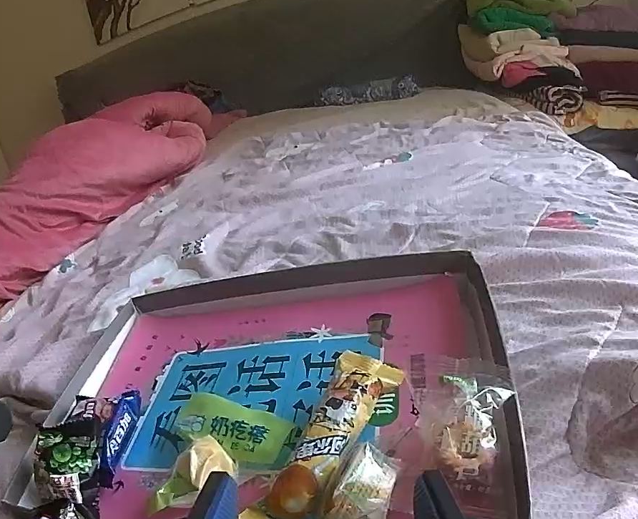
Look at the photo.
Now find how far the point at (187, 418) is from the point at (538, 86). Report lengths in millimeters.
About 1617 mm, straight-line.
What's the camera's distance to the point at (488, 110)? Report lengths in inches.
Estimated at 41.6 in.
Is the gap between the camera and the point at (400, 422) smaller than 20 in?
yep
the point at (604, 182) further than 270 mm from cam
yep
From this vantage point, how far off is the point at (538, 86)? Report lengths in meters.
1.380 m from the camera.
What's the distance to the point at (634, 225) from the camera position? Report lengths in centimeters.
The point at (634, 225) sits about 39.6 cm away.
